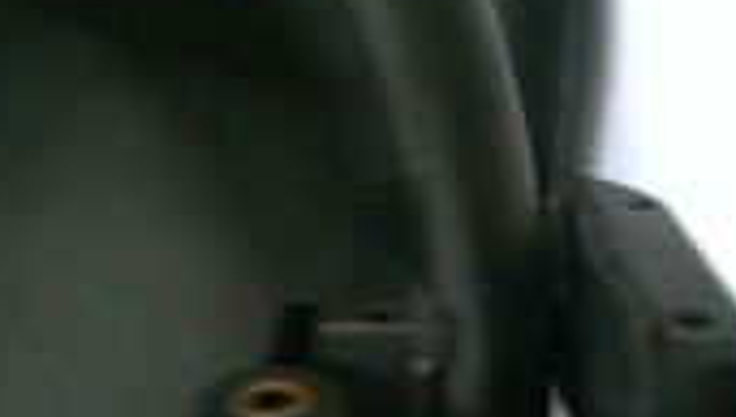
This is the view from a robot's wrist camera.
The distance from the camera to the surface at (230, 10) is 14.3 cm.
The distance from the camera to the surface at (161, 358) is 13.1 cm.
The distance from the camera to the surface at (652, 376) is 7.3 cm.
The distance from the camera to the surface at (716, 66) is 15.1 cm.
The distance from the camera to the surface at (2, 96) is 14.4 cm.
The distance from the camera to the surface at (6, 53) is 14.6 cm.
